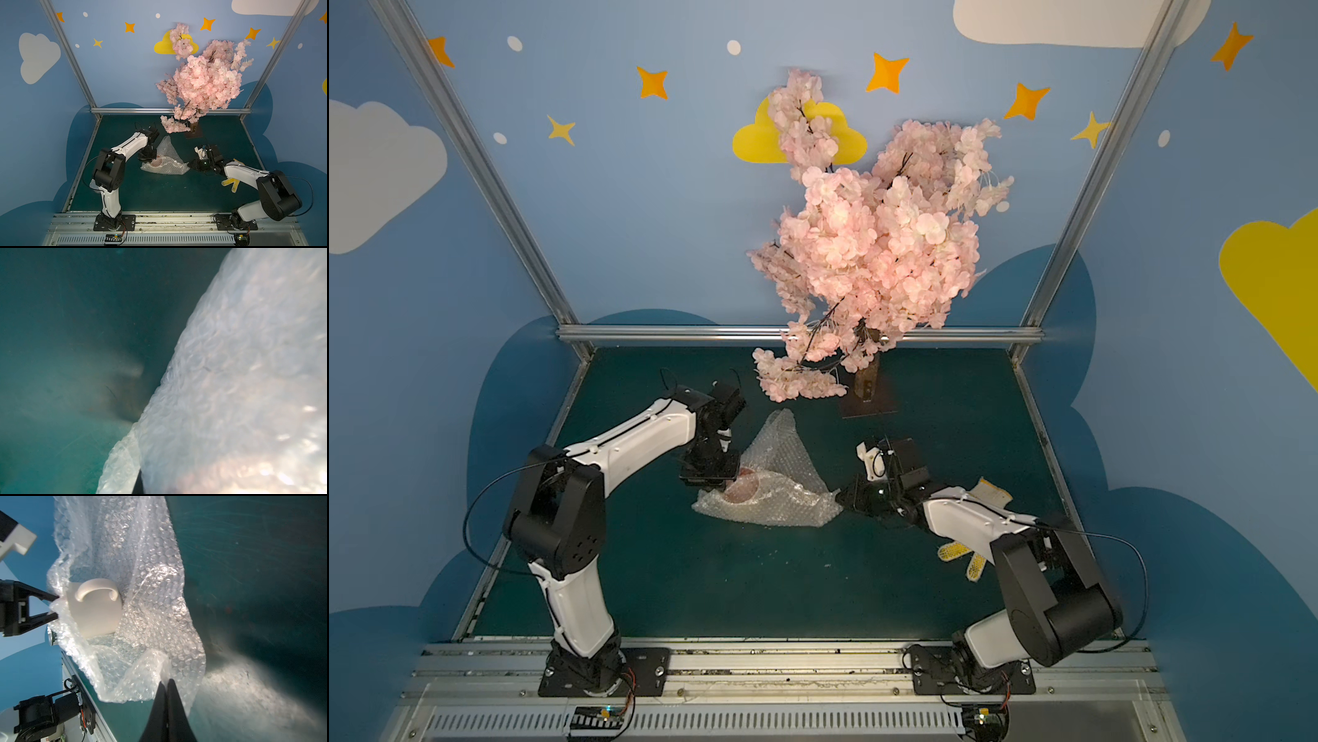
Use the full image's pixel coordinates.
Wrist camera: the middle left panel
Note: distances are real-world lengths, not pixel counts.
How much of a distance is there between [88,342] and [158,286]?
0.068m

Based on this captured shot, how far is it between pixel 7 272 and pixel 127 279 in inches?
3.21

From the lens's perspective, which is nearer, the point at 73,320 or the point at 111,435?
the point at 73,320

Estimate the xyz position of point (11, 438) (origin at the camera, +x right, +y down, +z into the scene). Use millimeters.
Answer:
(-181, 75, 151)

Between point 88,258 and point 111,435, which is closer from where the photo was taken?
point 88,258

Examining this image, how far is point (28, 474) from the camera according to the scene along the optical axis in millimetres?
181

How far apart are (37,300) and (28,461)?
0.197 meters

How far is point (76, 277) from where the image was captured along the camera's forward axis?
0.302 ft

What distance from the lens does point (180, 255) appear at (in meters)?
0.092

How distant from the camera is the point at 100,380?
12.5cm

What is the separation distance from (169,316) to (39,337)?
0.106 meters

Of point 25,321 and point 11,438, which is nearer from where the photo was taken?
point 25,321

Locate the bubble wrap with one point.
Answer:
[259,375]

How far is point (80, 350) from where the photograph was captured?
112mm

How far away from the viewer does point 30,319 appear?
0.329 ft

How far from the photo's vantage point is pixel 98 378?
0.123 m

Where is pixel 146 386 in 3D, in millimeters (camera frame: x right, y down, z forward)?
(-16, 14, 130)

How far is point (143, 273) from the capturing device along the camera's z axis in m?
0.094
